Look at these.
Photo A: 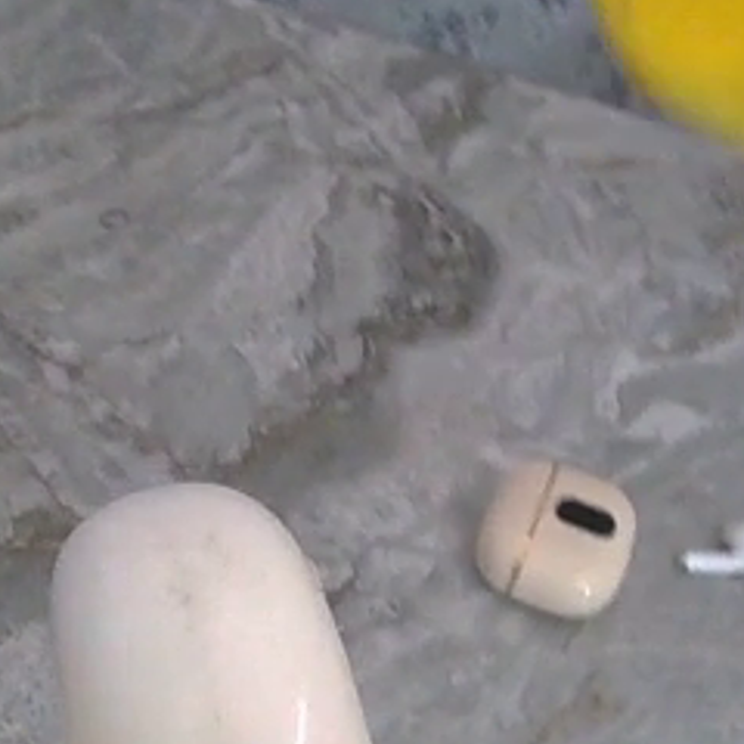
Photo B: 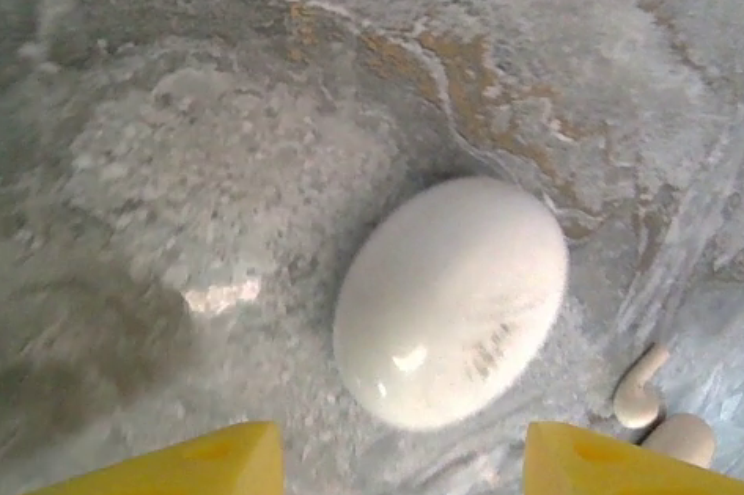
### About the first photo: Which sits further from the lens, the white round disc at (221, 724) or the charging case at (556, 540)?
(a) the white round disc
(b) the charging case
b

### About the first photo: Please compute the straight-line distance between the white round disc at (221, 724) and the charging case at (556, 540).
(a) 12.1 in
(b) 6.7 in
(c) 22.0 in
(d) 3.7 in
a

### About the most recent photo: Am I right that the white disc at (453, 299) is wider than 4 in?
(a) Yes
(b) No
b

